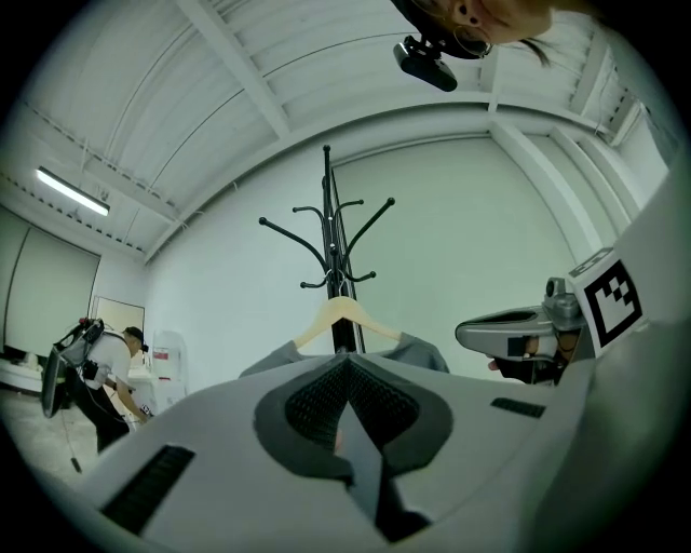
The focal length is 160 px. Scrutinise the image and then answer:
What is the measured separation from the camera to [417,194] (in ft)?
3.30

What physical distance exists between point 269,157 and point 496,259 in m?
1.94

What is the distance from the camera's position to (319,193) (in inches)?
39.66

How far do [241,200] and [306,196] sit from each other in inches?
31.32

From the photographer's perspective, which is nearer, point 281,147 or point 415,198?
point 415,198

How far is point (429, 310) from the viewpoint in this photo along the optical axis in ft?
2.63

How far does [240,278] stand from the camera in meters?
1.03

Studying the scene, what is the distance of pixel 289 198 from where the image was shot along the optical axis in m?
1.09

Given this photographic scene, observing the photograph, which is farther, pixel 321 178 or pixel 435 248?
pixel 321 178

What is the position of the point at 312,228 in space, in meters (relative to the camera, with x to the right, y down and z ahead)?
(-0.199, -0.280, 0.931)

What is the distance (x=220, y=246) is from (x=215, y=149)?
103.0 cm

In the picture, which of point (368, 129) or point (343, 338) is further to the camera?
point (368, 129)

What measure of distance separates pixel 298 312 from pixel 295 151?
1.46 meters

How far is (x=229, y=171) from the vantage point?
4.105ft

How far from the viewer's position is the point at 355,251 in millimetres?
1012

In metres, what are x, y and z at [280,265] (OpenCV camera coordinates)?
(-0.396, -0.063, 0.935)

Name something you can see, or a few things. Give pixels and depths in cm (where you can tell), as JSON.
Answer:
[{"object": "coat rack", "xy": [332, 243], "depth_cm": 46.4}, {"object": "ceiling", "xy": [217, 98]}]

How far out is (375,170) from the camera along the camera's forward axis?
3.824 feet
